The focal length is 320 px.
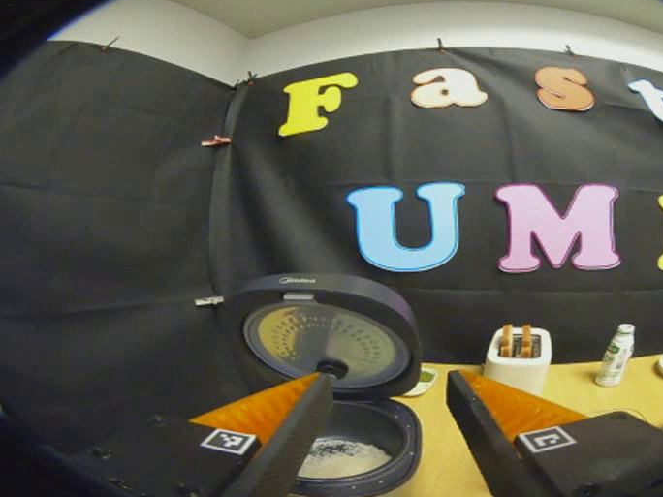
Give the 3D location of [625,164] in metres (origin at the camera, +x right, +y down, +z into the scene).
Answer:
(0.794, -0.282, 0.530)

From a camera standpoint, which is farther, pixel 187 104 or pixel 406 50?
pixel 187 104

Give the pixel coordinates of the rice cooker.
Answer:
(349, 461)

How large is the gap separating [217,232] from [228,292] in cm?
25.1

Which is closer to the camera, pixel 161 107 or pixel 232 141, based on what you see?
pixel 161 107

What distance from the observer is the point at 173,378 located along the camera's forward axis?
36.37 inches

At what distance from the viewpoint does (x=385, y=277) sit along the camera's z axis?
0.903 metres

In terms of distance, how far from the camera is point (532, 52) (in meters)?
0.644

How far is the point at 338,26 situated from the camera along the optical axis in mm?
994

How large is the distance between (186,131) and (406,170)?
828 mm

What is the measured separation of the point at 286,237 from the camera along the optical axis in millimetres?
1001

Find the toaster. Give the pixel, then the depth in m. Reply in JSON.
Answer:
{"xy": [515, 357], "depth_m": 0.502}

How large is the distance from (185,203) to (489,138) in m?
1.032

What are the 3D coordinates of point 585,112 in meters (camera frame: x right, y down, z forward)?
(0.709, -0.467, 0.583)

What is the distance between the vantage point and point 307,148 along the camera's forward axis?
3.254 ft

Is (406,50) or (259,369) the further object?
(406,50)

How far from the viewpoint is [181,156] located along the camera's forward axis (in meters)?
1.002

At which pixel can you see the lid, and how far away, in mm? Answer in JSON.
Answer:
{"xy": [320, 346], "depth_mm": 385}

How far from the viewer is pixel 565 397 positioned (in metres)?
0.464

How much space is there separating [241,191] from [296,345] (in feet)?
2.792
